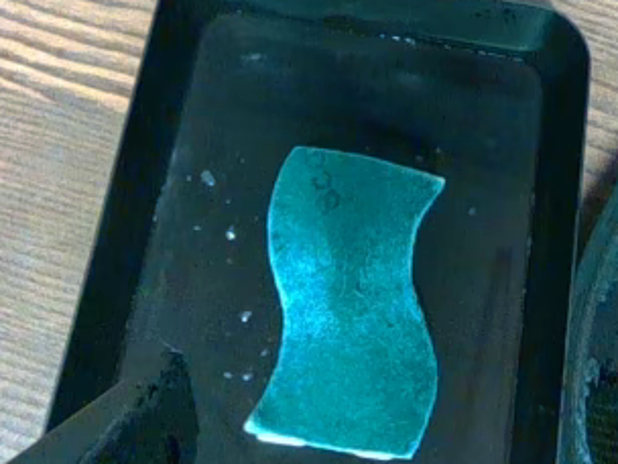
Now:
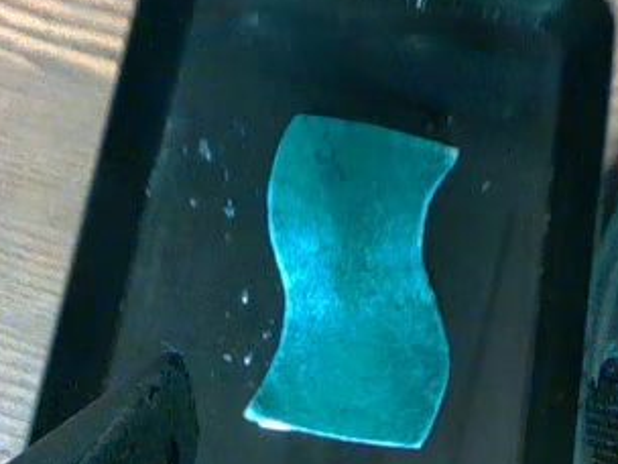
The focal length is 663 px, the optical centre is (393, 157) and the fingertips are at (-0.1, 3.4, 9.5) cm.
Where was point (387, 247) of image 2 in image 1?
[378, 268]
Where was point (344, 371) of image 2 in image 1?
[339, 385]
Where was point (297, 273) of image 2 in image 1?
[295, 293]
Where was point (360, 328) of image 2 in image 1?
[354, 344]
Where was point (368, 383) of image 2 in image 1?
[361, 396]
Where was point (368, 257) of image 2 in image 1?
[361, 278]
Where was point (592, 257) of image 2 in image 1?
[570, 280]
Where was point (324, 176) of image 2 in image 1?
[320, 202]
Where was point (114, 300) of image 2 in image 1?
[122, 320]
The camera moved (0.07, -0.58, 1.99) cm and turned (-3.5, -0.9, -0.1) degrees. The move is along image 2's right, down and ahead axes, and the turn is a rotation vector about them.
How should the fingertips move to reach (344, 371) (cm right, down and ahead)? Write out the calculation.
In image 1: (339, 385)
Lens distortion: small
With the camera's turn undone = (339, 385) rotated by (3.5, 0.9, 0.1) degrees = (350, 340)
Shift in y = 340 − 371 = -31 px
Pixels from centre = 340 − 157 = 183 px
Depth = (focal length × move down − pixels from centre × move ahead) ÷ shift = (663 × (-0.58) − 183 × 1.99) ÷ (-31) = (-384.54 − 364.17) ÷ (-31) = -748.71 ÷ (-31) = 24.2 cm
Right of the camera = (x − centre x) × depth ÷ focal length = (344 − 393) × 24.2 ÷ 663 = -1.8 cm
Down from the camera = (y − centre y) × depth ÷ focal length = (371 − 157) × 24.2 ÷ 663 = 7.8 cm
From the fingertips = (right, down, depth) − fingertips = (-1.8, 7.8, 24.2) − (-0.1, 3.4, 9.5) = (-1.7, 4.4, 14.7) cm
Between the fingers? no
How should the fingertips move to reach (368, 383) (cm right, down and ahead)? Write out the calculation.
In image 1: (361, 396)
Lens distortion: small
With the camera's turn undone = (361, 396) rotated by (3.5, 0.9, 0.1) degrees = (372, 351)
Shift in y = 351 − 383 = -32 px
Pixels from centre = 351 − 157 = 194 px
Depth = (focal length × move down − pixels from centre × move ahead) ÷ shift = (663 × (-0.58) − 194 × 1.99) ÷ (-32) = (-384.54 − 386.06) ÷ (-32) = -770.6 ÷ (-32) = 24.1 cm
Right of the camera = (x − centre x) × depth ÷ focal length = (368 − 393) × 24.1 ÷ 663 = -0.9 cm
Down from the camera = (y − centre y) × depth ÷ focal length = (383 − 157) × 24.1 ÷ 663 = 8.2 cm
From the fingertips = (right, down, depth) − fingertips = (-0.9, 8.2, 24.1) − (-0.1, 3.4, 9.5) = (-0.8, 4.8, 14.6) cm
Between the fingers? no
